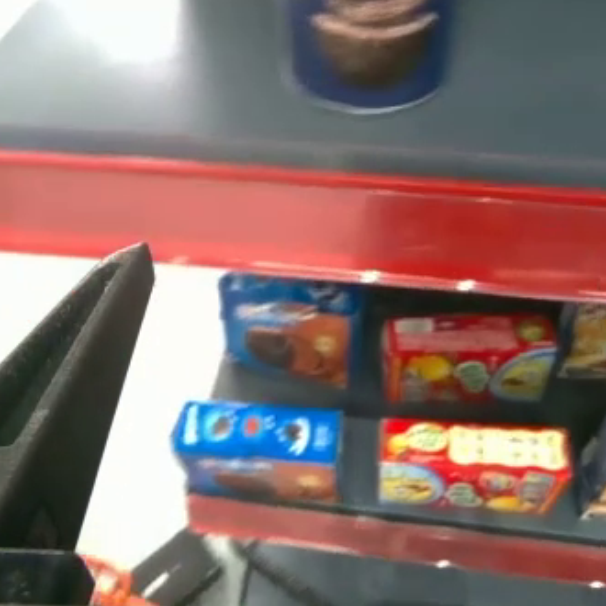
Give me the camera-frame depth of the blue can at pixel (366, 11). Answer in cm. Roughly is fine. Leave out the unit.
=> 20
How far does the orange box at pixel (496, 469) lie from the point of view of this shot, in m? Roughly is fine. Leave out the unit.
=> 0.48
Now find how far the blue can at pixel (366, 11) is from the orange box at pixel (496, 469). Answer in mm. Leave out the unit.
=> 381
